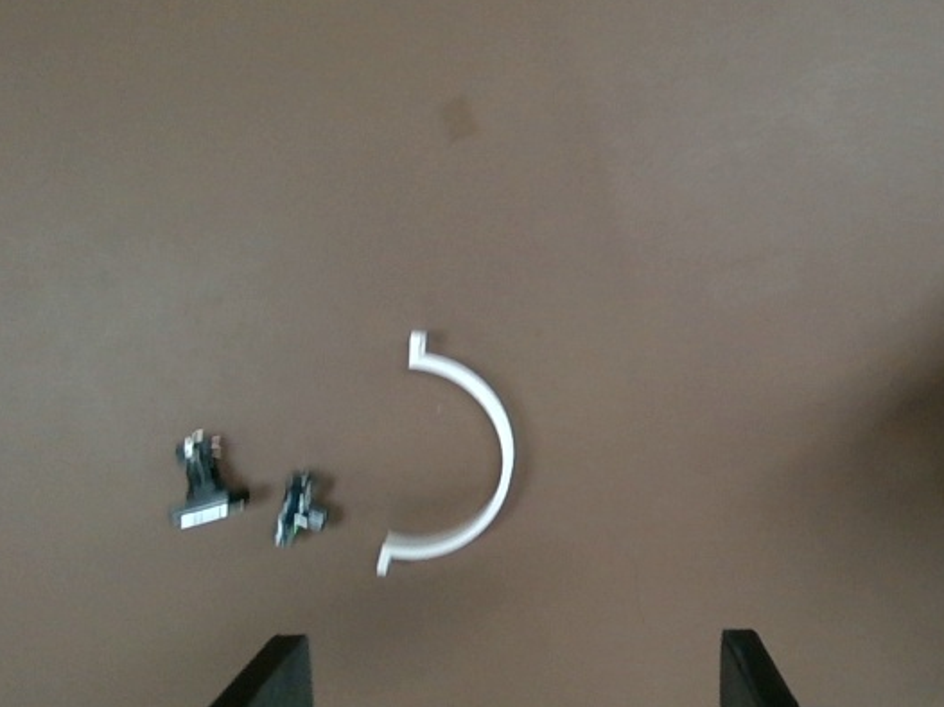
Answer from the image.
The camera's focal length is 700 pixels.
Operator: In 3D, how far are the fingertips from the white curved strip located at (401, 546) (centimetres)? Digits only.
Robot: 41.7
